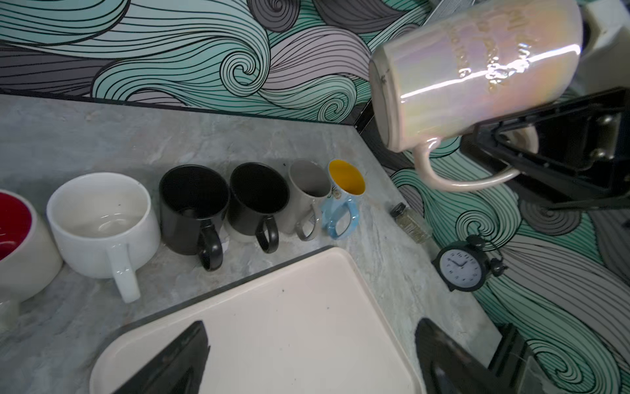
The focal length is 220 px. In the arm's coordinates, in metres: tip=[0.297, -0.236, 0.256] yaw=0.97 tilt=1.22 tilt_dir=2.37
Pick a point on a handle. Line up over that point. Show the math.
Handle: pixel (123, 274)
Spot straight below the gripper: (220, 382)
Gap right in the picture ≈ -0.122 m
Gap up in the picture ≈ 0.074 m
Picture right, in the arm's axes = (cos(yaw), sin(yaw)) = (cos(0.97), sin(0.97)) = (0.565, 0.825)
Picture up, in the arm's axes = (-sin(yaw), cos(yaw)) = (-0.825, 0.565)
Move = gap right × picture right + gap up × picture up = -0.122 × (0.565, 0.825) + 0.074 × (-0.825, 0.565) = (-0.130, -0.059) m
Target = tip + move = (0.297, -0.236) + (-0.130, -0.059) = (0.167, -0.295) m
Distance to move = √((-0.130)² + (-0.059)²) = 0.143 m
Lined up before moving (within 0.02 m)? 0.143 ≥ 0.02, so no
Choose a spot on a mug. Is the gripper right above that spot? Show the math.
Mug: pixel (101, 215)
Spot straight below the gripper: (220, 382)
Gap right in the picture ≈ -0.191 m
Gap up in the picture ≈ 0.157 m
Picture right, in the arm's axes = (cos(yaw), sin(yaw)) = (cos(0.97), sin(0.97)) = (0.565, 0.825)
Picture up, in the arm's axes = (-sin(yaw), cos(yaw)) = (-0.825, 0.565)
Move = gap right × picture right + gap up × picture up = -0.191 × (0.565, 0.825) + 0.157 × (-0.825, 0.565) = (-0.237, -0.069) m
Target = tip + move = (0.297, -0.236) + (-0.237, -0.069) = (0.060, -0.305) m
Distance to move = √((-0.237)² + (-0.069)²) = 0.247 m
Lined up (within 0.02 m)? 0.247 ≥ 0.02, so no
